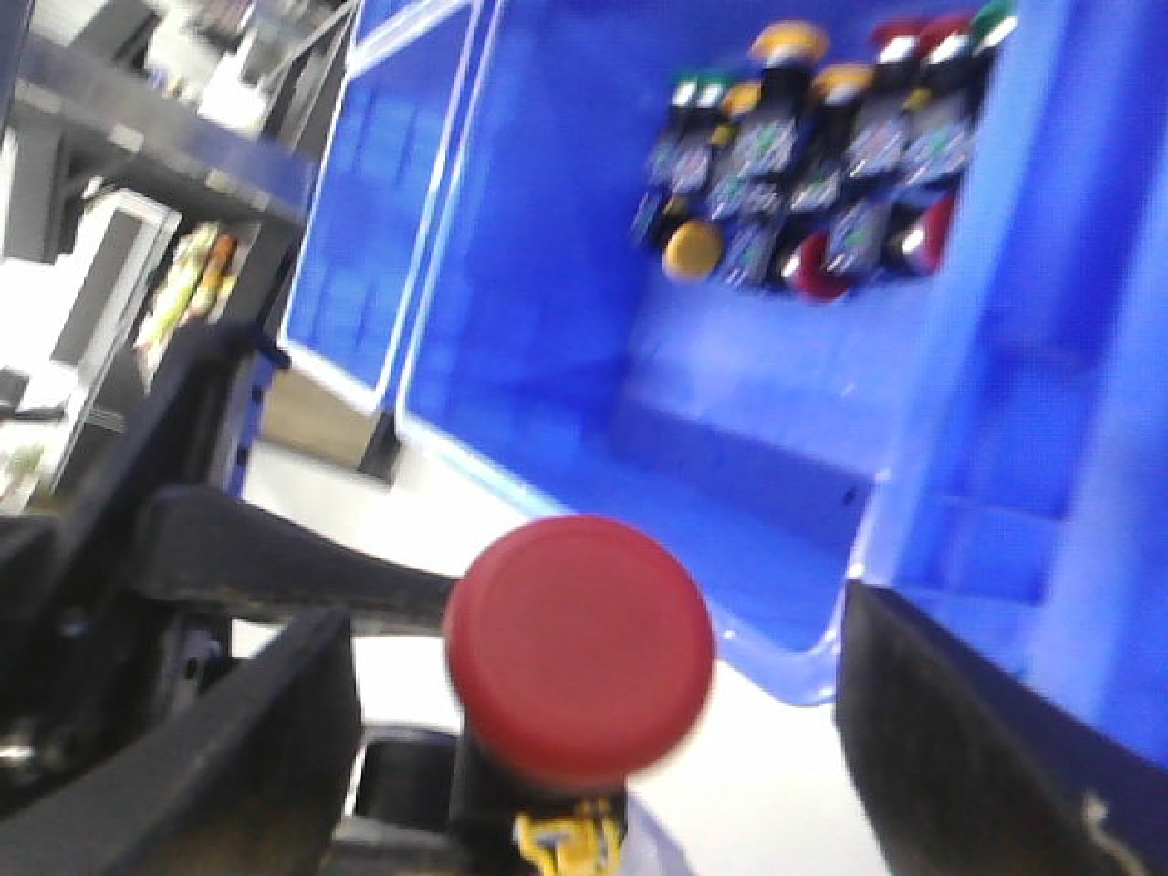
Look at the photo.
The physical width of the red button seen at [577, 628] comes out to 1.4 inches.
The estimated depth of the red button seen at [577, 628] from the camera is 4.9 inches.
